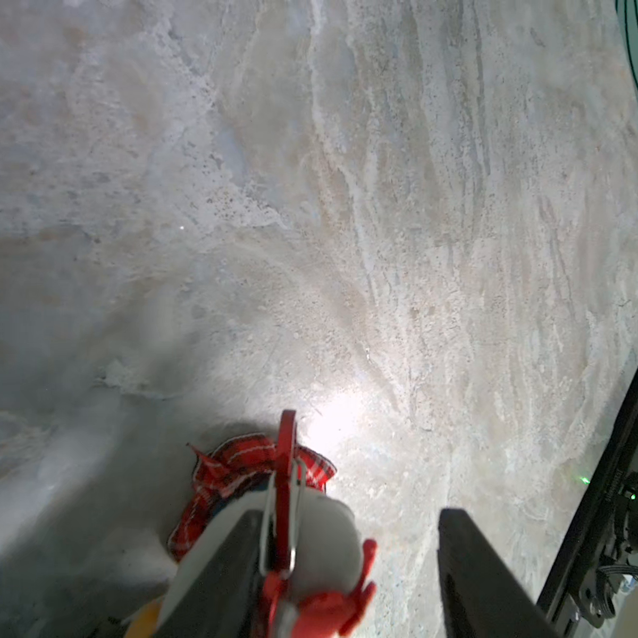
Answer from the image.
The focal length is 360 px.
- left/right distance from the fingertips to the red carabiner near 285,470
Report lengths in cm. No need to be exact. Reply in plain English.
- To be in line with the red carabiner near 285,470, the fingertips should slide 2 cm to the left.
